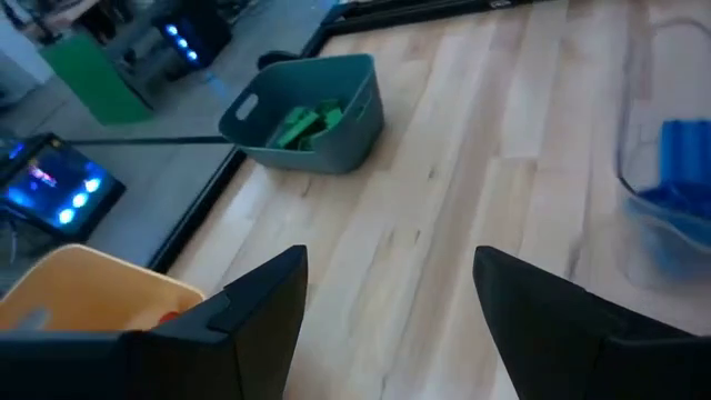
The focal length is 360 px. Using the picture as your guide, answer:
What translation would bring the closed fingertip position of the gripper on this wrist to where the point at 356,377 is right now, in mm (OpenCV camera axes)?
(-12, 124, 184)

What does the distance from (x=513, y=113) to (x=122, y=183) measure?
301.4 cm

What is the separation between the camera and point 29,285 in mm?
338

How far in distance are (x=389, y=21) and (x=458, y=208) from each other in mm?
434

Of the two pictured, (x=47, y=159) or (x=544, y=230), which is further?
(x=47, y=159)

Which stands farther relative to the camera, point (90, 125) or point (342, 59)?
point (90, 125)

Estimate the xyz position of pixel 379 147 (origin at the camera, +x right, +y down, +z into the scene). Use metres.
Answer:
(0.026, -0.070, 0.456)

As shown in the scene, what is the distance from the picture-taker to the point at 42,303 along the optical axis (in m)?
0.347

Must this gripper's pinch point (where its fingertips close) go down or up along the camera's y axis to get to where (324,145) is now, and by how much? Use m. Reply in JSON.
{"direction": "up", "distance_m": 0.082}

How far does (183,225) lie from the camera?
1.595 feet

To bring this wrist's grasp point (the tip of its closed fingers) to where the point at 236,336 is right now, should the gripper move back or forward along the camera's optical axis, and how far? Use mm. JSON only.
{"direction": "back", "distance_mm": 48}

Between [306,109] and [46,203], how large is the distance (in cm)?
256.1

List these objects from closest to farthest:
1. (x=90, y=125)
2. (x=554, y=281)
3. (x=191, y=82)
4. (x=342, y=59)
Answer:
1. (x=554, y=281)
2. (x=342, y=59)
3. (x=191, y=82)
4. (x=90, y=125)

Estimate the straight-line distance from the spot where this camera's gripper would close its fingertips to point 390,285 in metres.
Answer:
0.232

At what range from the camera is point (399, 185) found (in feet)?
1.331

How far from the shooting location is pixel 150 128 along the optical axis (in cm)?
316.5

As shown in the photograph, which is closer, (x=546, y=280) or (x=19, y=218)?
(x=546, y=280)

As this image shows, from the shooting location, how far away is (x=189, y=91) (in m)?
3.345

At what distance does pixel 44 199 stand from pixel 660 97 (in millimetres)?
2947

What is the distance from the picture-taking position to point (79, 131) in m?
3.817

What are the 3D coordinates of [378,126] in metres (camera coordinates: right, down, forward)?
(0.025, -0.098, 0.459)

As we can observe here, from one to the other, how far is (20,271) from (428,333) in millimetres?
2885

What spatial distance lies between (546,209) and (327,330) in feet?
0.742

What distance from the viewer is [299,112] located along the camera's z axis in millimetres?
509

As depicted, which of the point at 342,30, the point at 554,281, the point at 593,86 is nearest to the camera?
the point at 554,281

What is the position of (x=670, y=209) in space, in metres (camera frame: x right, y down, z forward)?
(0.214, 0.005, 0.244)

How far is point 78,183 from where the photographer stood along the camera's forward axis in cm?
243.3
